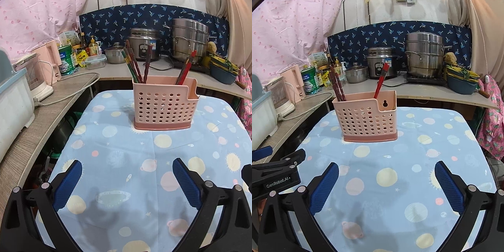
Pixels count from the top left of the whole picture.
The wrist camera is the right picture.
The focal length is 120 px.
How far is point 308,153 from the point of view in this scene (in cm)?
37.1

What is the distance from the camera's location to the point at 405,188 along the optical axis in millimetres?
244

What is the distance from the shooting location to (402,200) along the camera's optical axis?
221 mm

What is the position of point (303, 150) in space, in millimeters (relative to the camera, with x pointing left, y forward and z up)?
(115, 156, -36)

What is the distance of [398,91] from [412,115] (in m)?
0.225

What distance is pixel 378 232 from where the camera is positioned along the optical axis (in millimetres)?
168

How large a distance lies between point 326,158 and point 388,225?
10.50 inches

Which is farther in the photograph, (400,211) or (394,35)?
(394,35)

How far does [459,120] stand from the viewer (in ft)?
1.401

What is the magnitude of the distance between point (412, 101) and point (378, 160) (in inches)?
16.61

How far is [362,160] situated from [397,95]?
1.321ft

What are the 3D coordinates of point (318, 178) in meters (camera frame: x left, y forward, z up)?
(0.048, 0.081, -0.041)

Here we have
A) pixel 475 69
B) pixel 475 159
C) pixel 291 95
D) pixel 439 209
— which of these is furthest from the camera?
pixel 475 69

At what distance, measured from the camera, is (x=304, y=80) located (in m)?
0.732

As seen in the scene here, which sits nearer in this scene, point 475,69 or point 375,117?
point 375,117

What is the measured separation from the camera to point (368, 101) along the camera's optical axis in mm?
312

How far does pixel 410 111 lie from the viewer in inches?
20.42
